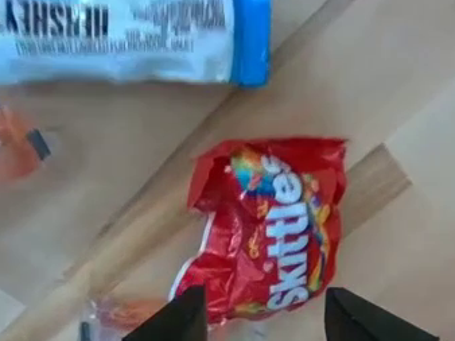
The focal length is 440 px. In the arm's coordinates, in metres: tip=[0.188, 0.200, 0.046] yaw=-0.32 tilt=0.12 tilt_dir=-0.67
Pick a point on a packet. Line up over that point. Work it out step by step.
Packet: pixel (11, 31)
Going straight down, the gripper lands at: (252, 258)
Offset right in the image ≈ -0.061 m
Offset up in the image ≈ 0.064 m
Image right, in the arm's axes = (cos(yaw), sin(yaw)) = (cos(-0.32), sin(-0.32)) = (0.949, -0.315)
Image up, in the arm's axes = (-sin(yaw), cos(yaw)) = (0.315, 0.949)
Move = offset right * image right + offset up * image up = -0.061 * (0.949, -0.315) + 0.064 * (0.315, 0.949) = (-0.038, 0.080) m
Target = tip + move = (0.188, 0.200) + (-0.038, 0.080) = (0.150, 0.280) m
Length of the move = sqrt((-0.038)^2 + 0.080^2) = 0.089 m
Already lined up (within 0.02 m)? 0.089 >= 0.02, so no
